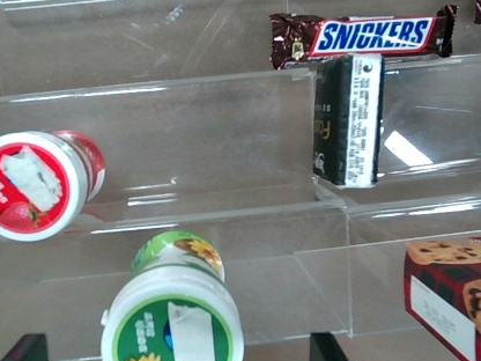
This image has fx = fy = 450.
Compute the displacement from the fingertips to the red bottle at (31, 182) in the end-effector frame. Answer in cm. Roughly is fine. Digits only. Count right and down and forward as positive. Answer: -8, -5, 7
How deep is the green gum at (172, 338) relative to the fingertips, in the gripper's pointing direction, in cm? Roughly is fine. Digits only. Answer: 1
